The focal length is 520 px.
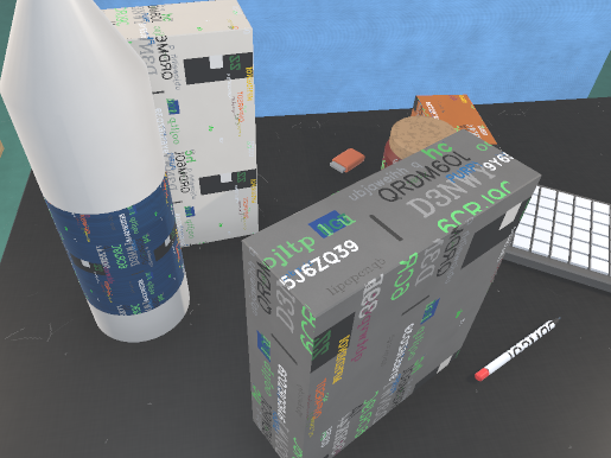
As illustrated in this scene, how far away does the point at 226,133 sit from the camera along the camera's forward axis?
1.502ft

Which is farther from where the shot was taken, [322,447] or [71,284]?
[71,284]

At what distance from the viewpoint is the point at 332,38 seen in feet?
3.10

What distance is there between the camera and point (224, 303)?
19.27 inches

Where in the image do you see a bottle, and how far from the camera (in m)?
(94, 147), 0.312 m

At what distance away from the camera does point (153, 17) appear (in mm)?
406

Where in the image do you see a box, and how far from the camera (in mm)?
(374, 292), 257 mm

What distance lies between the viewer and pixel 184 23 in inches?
15.77

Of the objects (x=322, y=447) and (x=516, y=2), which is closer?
(x=322, y=447)

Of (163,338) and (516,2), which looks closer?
(163,338)

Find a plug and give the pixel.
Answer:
[347,160]

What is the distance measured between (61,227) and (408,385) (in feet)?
0.94

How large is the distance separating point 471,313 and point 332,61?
0.69 metres

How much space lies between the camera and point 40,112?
0.29 meters

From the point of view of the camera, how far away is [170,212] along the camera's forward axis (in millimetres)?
400

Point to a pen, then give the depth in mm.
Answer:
(515, 350), 458 mm

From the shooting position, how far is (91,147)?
12.25 inches

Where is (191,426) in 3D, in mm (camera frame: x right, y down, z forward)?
(-89, 155, 403)

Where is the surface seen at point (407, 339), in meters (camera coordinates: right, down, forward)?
(0.066, 0.072, 0.337)

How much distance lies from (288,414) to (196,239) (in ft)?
0.84

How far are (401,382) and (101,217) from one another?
0.25 metres
